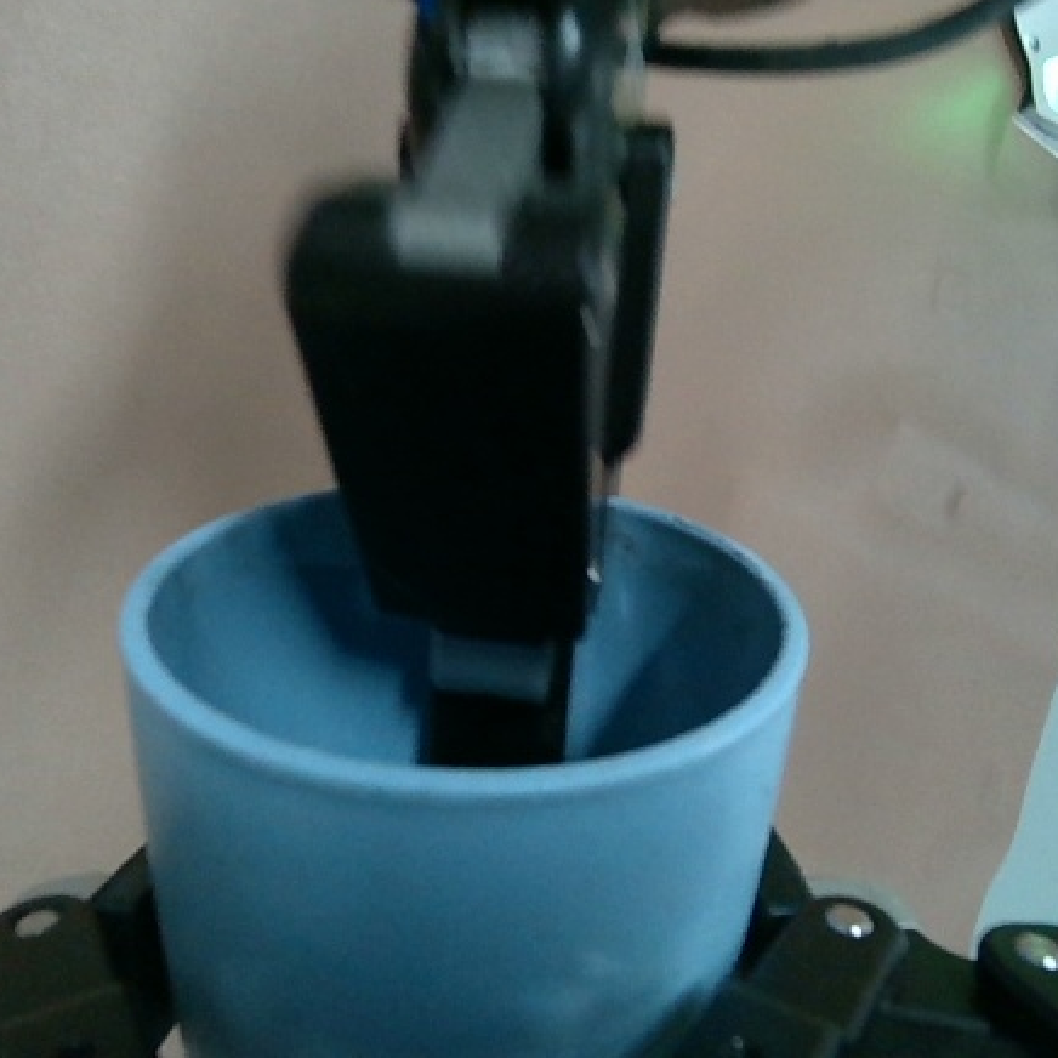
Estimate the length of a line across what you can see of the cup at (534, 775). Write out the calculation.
Physical size ≈ 6.6 cm
Opposite edges: (139, 775), (780, 775)
Size in the image = 780 - 139 = 641 px
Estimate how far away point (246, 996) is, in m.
0.094
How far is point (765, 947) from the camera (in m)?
0.117
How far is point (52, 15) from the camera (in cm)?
40.4
